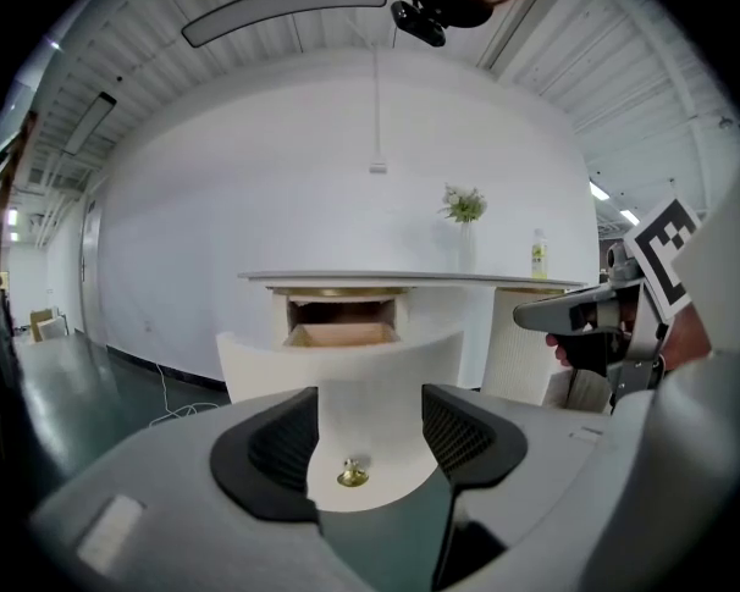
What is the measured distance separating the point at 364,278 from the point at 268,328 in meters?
0.842

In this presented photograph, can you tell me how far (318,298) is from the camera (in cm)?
37.1

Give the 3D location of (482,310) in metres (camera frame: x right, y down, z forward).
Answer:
(0.621, 0.078, 0.917)

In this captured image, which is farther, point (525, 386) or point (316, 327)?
point (525, 386)

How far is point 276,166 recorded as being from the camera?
82.7cm

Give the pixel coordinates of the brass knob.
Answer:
(352,475)

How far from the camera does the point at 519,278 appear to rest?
0.399 meters

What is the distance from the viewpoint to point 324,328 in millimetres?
435

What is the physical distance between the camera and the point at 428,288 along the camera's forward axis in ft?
2.928

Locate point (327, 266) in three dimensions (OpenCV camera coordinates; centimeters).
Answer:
(-20.7, -14.5, 89.0)

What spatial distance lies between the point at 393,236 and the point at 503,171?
2.788 ft

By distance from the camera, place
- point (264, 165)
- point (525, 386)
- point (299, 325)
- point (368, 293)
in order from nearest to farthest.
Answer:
point (368, 293) → point (299, 325) → point (525, 386) → point (264, 165)

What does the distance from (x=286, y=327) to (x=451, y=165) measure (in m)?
1.123

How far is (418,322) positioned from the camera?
2.981 feet

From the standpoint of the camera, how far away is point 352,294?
367mm

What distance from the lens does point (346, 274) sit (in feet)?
0.909

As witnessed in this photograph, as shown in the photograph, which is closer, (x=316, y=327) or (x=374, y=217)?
(x=316, y=327)

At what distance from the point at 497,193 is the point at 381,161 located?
0.693m
